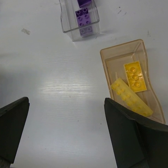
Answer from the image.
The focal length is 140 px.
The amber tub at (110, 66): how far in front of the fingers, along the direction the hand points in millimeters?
I'd say 157 millimeters.
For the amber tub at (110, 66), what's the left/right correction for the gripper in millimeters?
For the amber tub at (110, 66): 97 millimeters right.
